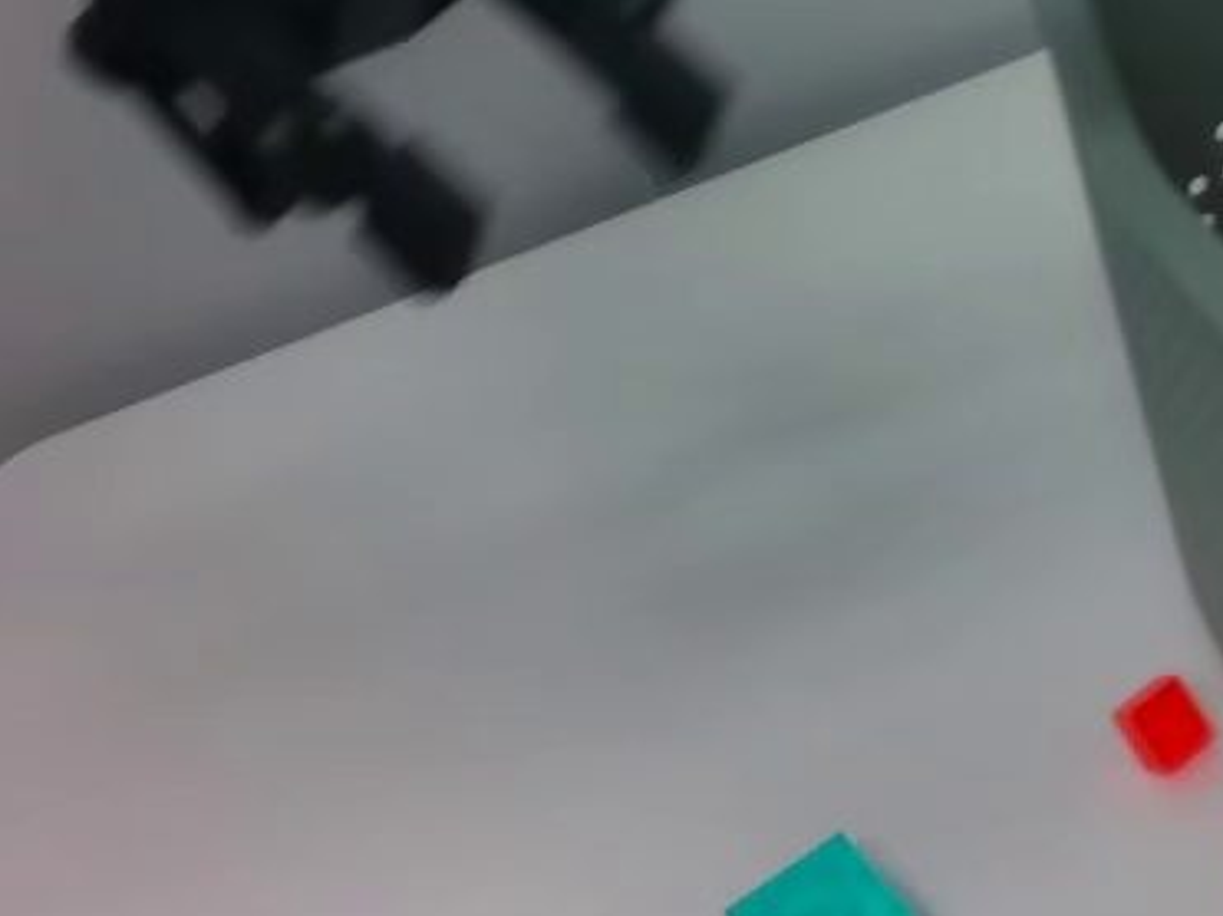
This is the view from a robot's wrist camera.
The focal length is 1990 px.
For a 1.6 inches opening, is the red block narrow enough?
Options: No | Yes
Yes
